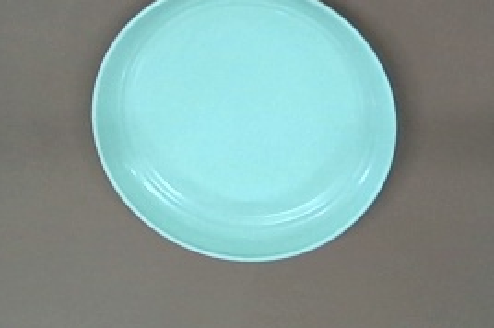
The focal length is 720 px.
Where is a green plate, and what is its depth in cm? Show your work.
Pixel: (246, 118)
Edge pixels: (93, 120), (397, 120)
Span in the image = 397 - 93 = 304 px
Real span ≈ 19.8 cm
Depth = focal length · real span / span in the image = 720 · 19.8 / 304 = 46.9 cm
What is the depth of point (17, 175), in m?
0.521
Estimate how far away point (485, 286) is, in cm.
51.2
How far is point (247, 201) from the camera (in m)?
0.501
